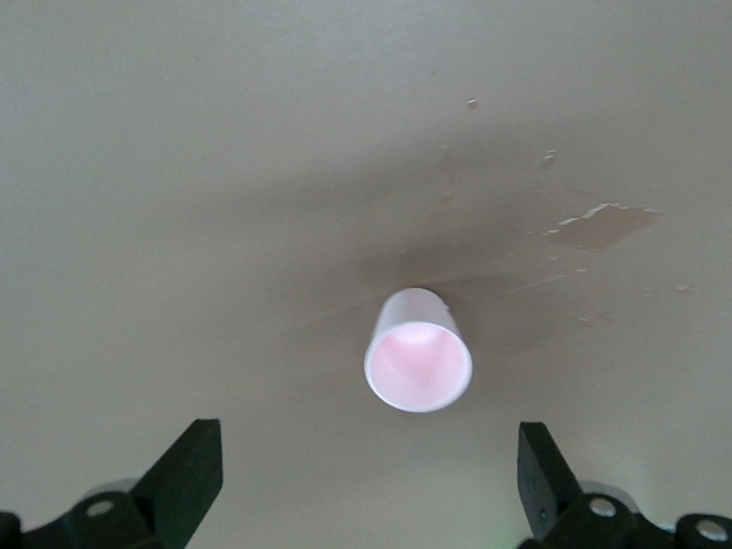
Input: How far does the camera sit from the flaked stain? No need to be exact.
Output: 418 millimetres
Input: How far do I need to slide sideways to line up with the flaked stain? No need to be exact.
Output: right 179 millimetres
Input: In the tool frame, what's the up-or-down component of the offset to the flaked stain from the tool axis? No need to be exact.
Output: up 55 millimetres
